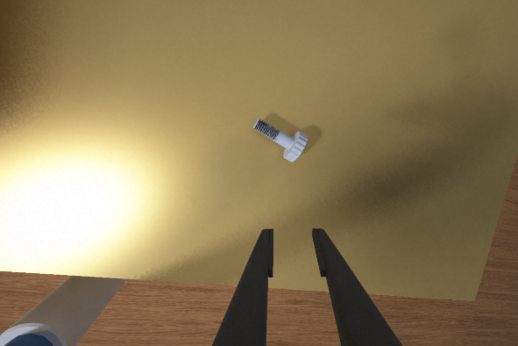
closest to fingertips between the surface at (102, 183) and the bolt at (284, 140) ... the bolt at (284, 140)
forward gap from the gripper tips along the gripper's axis to the surface at (109, 20) ... 0.248 m
three-part end effector move to the surface at (404, 281) ... 0.255 m to the right, 0.313 m down, 0.196 m forward
the surface at (109, 20) height off gripper centerline, wrist view ... 0.147 m up
the surface at (109, 20) offset left or right of the gripper ... 0.239 m to the left
